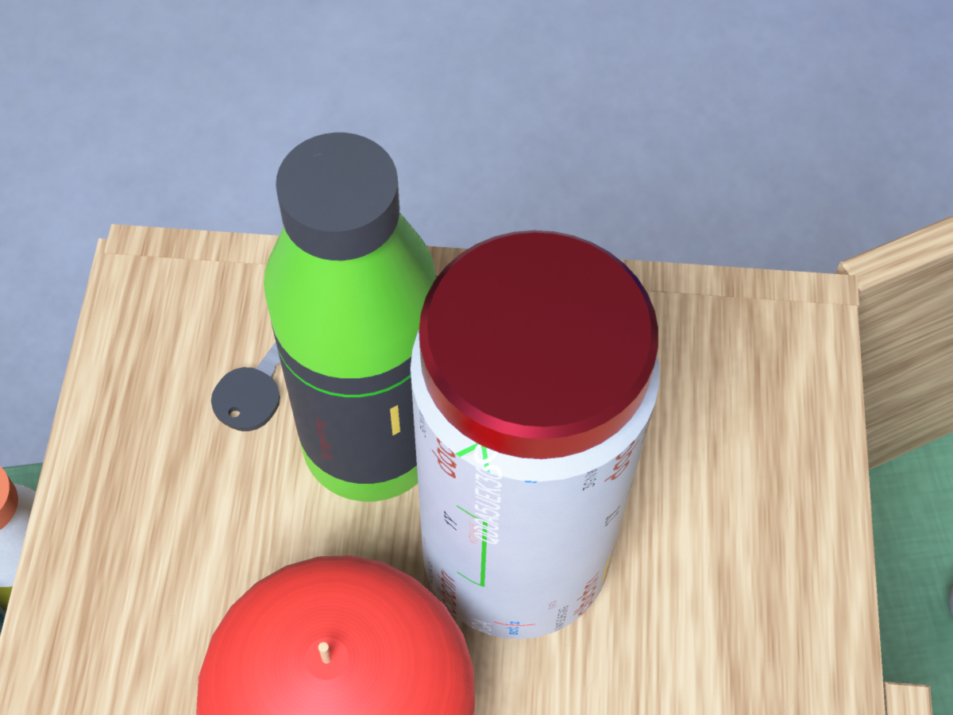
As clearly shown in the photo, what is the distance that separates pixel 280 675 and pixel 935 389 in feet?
1.314

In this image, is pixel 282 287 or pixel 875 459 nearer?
pixel 282 287

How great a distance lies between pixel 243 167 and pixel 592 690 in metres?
1.370

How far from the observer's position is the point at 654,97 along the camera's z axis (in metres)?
1.773

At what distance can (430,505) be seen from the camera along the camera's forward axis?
0.374m

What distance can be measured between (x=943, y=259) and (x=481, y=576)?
0.763ft

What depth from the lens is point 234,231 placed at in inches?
65.63

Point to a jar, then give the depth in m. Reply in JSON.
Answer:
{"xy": [529, 426], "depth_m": 0.305}

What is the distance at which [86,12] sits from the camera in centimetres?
183.2

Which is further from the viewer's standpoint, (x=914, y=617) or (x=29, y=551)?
(x=914, y=617)

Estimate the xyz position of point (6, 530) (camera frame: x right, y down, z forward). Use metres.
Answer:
(-0.196, 0.072, 0.573)

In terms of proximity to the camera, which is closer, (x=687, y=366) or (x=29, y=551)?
(x=29, y=551)

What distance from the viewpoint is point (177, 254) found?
502 millimetres

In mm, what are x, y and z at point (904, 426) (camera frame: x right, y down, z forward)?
(211, 34, 677)

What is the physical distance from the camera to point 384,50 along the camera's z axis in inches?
71.10

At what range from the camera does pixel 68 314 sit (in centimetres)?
160.9

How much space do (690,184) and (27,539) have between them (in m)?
1.353

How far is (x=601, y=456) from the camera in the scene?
322 millimetres
